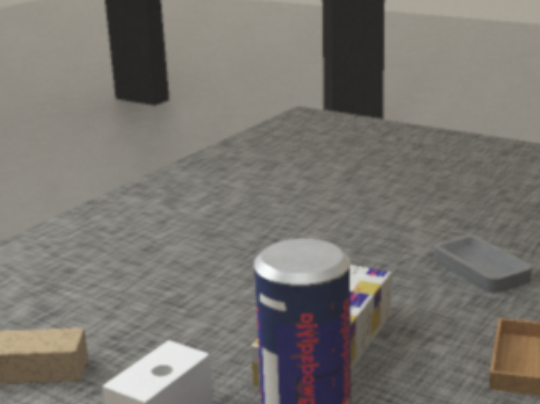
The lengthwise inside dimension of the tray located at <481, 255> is 7.2 centimetres.
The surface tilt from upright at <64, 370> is 0°.
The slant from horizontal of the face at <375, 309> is 89°.
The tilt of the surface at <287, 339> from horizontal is 90°.
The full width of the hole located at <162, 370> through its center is 1.4 centimetres.
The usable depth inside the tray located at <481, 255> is 0.8 centimetres.
